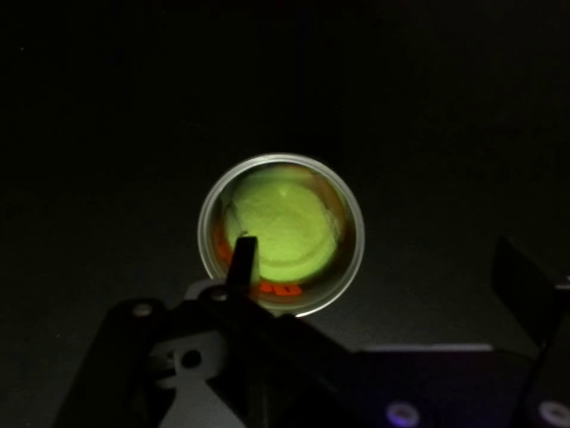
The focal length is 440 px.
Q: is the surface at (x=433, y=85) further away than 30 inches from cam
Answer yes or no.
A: No
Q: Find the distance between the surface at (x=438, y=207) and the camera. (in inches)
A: 16.0 inches
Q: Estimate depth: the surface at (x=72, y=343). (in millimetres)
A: 455 millimetres
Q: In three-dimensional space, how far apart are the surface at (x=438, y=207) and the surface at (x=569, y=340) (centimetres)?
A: 31.9 centimetres
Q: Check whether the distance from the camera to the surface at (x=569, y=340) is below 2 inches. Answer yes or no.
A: No
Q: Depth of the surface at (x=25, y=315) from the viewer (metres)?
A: 0.455 metres
